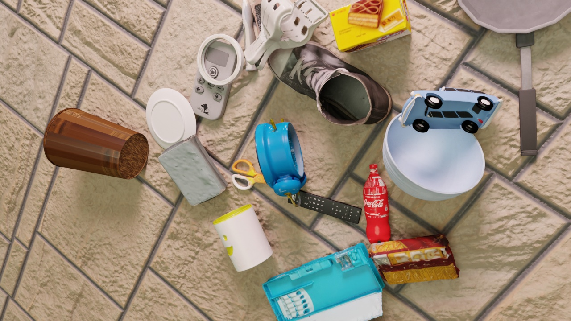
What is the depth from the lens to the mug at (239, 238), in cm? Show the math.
Edges: (231, 211), (257, 265)
Real size across the line of sight ≈ 11.7 cm
Apparent size = √((257 - 231)² + (265 - 211)²) = 60 px
Focal length ≈ 410 px
Distance = focal length × real size / apparent size = 410 × 11.7 / 60 = 80.0 cm
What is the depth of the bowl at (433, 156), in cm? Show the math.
Edges: (382, 156), (484, 157)
Real size across the line of sight ≈ 15.6 cm
Apparent size = √((484 - 382)² + (157 - 156)²) = 102 px
Distance = focal length × real size / apparent size = 410 × 15.6 / 102 = 62.7 cm
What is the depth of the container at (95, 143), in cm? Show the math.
Edges: (44, 132), (149, 151)
Real size across the line of sight ≈ 22.6 cm
Apparent size = √((149 - 44)² + (151 - 132)²) = 107 px
Distance = focal length × real size / apparent size = 410 × 22.6 / 107 = 86.6 cm
